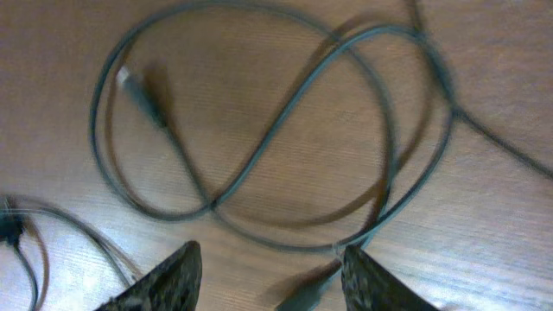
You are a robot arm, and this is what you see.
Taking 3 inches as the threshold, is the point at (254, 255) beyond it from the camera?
yep
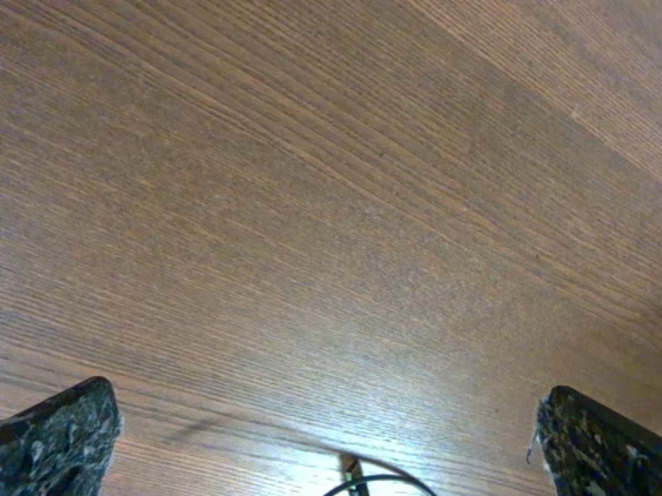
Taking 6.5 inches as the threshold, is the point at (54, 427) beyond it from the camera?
nope
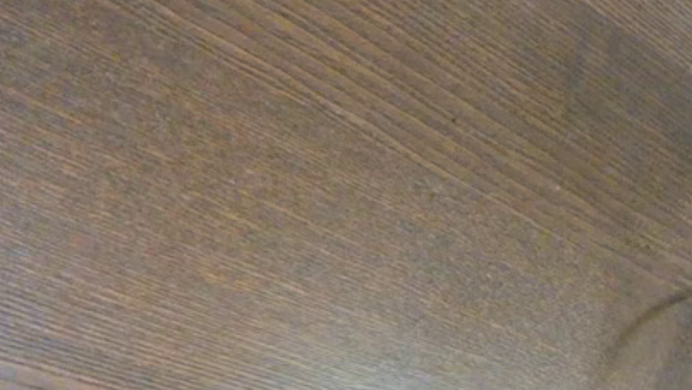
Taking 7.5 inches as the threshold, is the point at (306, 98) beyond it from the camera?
yep
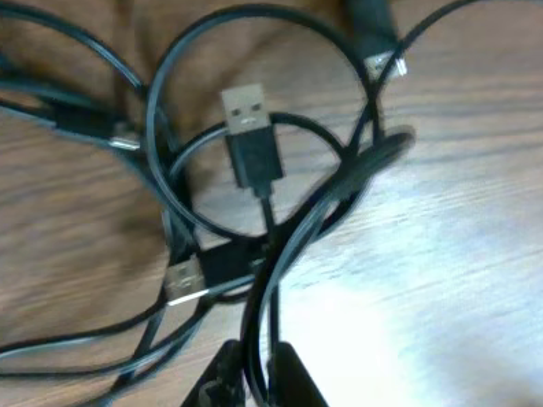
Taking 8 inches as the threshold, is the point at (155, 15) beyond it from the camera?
nope
